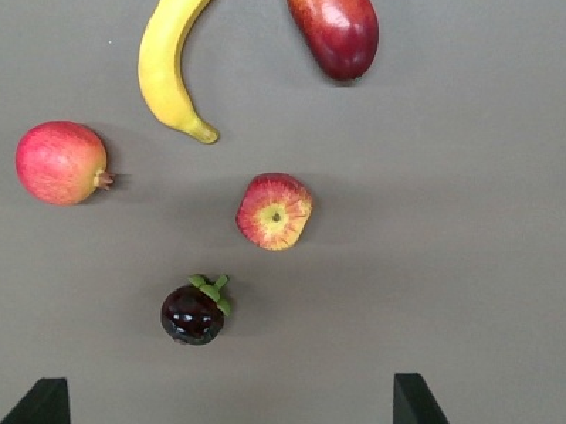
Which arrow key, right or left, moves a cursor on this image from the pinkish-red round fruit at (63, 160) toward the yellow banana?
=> right
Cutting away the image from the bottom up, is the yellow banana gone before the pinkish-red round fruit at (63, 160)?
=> no
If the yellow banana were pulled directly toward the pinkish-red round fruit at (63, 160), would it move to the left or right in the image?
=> left
